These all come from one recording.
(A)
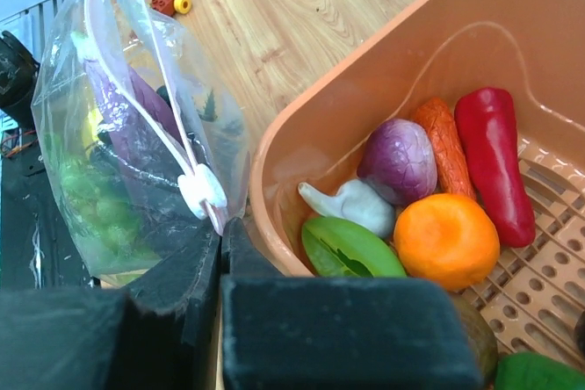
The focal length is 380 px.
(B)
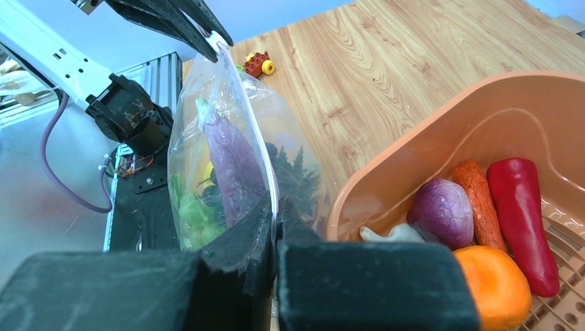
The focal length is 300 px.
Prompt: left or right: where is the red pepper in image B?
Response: right

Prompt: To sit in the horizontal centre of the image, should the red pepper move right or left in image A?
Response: left

